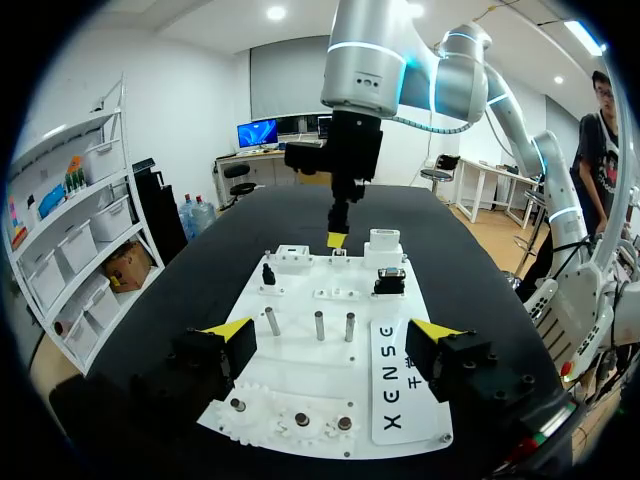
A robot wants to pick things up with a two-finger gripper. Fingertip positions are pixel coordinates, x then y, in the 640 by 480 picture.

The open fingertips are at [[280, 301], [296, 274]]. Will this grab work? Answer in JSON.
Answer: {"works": false, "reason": "misses"}

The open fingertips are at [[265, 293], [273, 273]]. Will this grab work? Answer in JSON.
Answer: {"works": true}

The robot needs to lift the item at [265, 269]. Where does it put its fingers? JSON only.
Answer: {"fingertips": [[253, 283], [287, 282]]}

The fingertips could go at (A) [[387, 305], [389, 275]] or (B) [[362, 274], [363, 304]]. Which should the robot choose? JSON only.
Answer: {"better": "A", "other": "misses"}

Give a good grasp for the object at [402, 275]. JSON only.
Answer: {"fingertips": [[363, 279], [417, 299]]}

